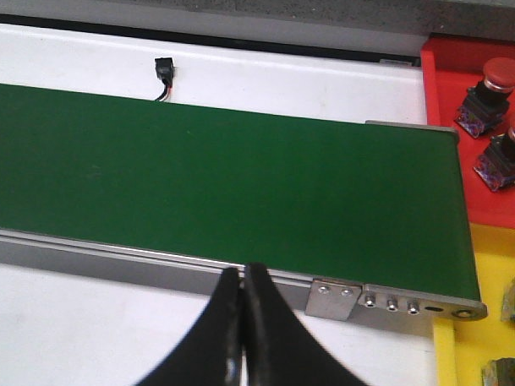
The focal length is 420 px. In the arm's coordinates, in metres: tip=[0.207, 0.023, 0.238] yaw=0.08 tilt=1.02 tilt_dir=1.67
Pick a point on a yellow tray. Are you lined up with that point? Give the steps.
Yellow tray: at (467, 345)
Going straight down, the gripper lands: below the picture
Gap right in the picture ≈ 0.157 m
Gap up in the picture ≈ 0.052 m
Picture right, in the arm's axes = (cos(yaw), sin(yaw)) = (cos(0.08), sin(0.08)) = (0.997, 0.080)
Picture up, in the arm's axes = (-sin(yaw), cos(yaw)) = (-0.080, 0.997)
Move = gap right × picture right + gap up × picture up = 0.157 × (0.997, 0.080) + 0.052 × (-0.080, 0.997) = (0.152, 0.064) m
Goal = tip + move = (0.207, 0.023) + (0.152, 0.064) = (0.359, 0.087) m
Length of the move = √(0.152² + 0.064²) = 0.165 m
Lined up (within 0.02 m)? 0.165 ≥ 0.02, so no
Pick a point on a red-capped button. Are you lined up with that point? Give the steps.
Red-capped button: at (499, 69)
Going straight down, the gripper lands: below the picture
Gap right in the picture ≈ 0.231 m
Gap up in the picture ≈ 0.273 m
Picture right, in the arm's axes = (cos(yaw), sin(yaw)) = (cos(0.08), sin(0.08)) = (0.997, 0.080)
Picture up, in the arm's axes = (-sin(yaw), cos(yaw)) = (-0.080, 0.997)
Move = gap right × picture right + gap up × picture up = 0.231 × (0.997, 0.080) + 0.273 × (-0.080, 0.997) = (0.208, 0.291) m
Goal = tip + move = (0.207, 0.023) + (0.208, 0.291) = (0.415, 0.314) m
Length of the move = √(0.208² + 0.291²) = 0.358 m
Lined up (within 0.02 m)? 0.358 ≥ 0.02, so no
